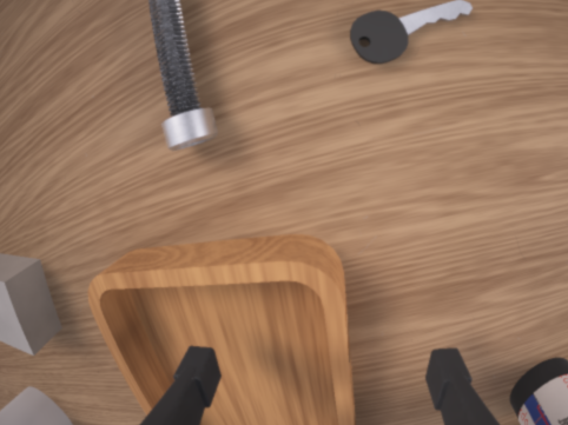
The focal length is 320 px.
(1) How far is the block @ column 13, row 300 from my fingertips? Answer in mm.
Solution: ~167 mm
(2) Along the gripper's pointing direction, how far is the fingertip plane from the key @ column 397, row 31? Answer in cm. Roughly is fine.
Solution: ~2 cm
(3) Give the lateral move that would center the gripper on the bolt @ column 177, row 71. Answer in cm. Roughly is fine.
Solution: 5 cm to the left
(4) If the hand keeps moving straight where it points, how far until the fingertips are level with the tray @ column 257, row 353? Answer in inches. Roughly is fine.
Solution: ~1 in
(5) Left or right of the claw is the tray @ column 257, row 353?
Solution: left
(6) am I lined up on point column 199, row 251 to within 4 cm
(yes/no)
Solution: no
